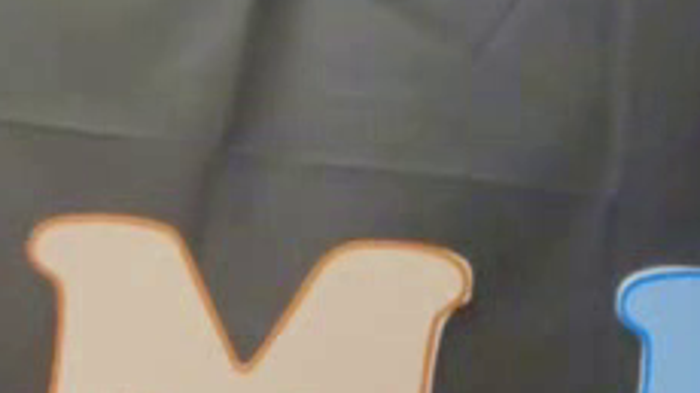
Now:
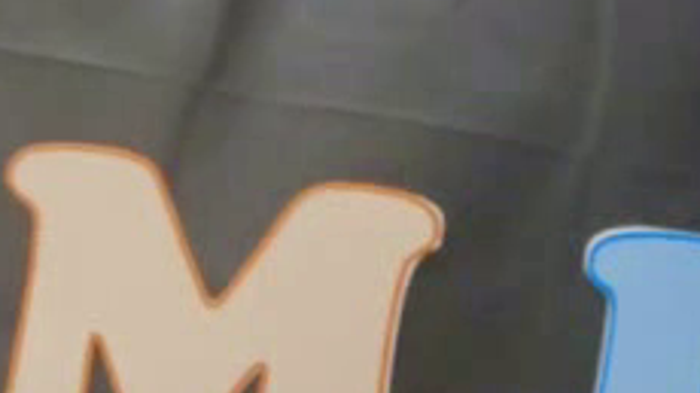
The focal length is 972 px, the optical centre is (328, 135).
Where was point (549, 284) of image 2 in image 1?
[582, 330]
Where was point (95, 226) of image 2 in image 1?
[120, 295]
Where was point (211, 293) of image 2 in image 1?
[241, 357]
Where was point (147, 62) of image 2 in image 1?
[164, 127]
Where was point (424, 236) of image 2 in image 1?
[453, 289]
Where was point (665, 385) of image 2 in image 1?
out of view
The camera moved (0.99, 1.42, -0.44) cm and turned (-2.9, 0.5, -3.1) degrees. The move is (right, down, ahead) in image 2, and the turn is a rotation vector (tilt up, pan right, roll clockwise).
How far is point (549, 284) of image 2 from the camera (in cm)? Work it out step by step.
Match in image 1: (582, 330)
Lens distortion: too large to triangulate
Depth ~ 78.4 cm
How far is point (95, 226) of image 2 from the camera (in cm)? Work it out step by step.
Match in image 1: (120, 295)
Lens distortion: too large to triangulate
Depth ~ 79.3 cm
